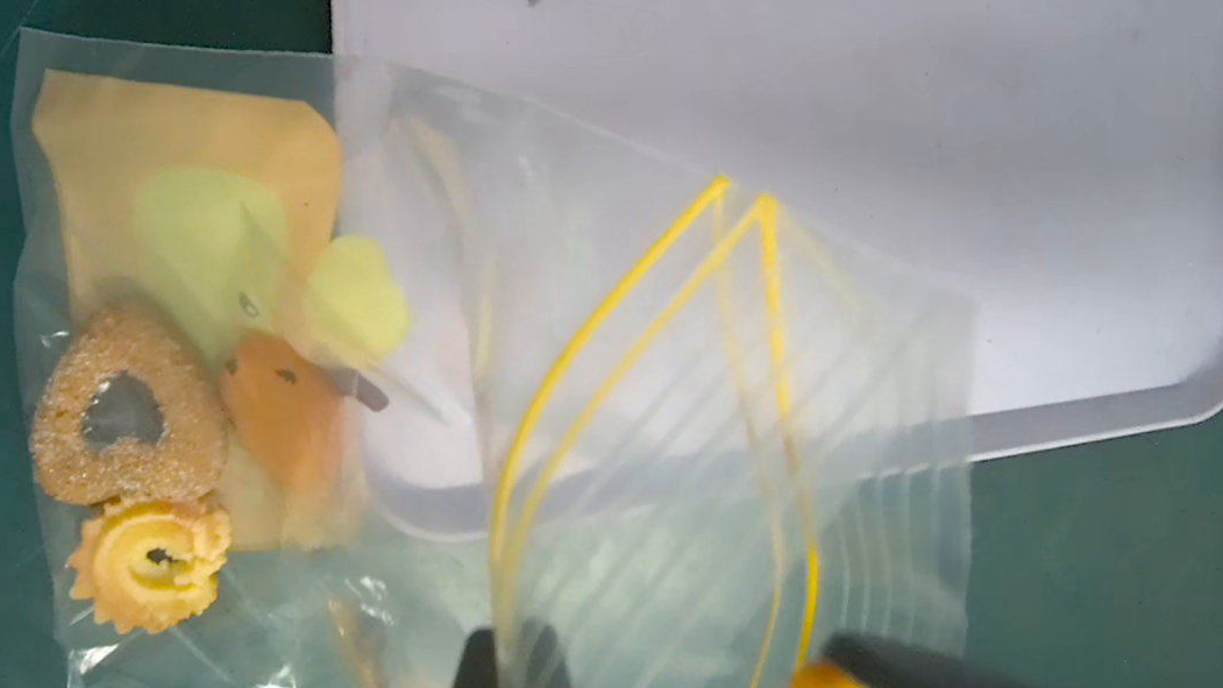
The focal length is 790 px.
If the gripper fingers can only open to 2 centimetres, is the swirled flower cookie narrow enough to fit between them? no
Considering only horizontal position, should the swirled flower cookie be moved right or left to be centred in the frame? right
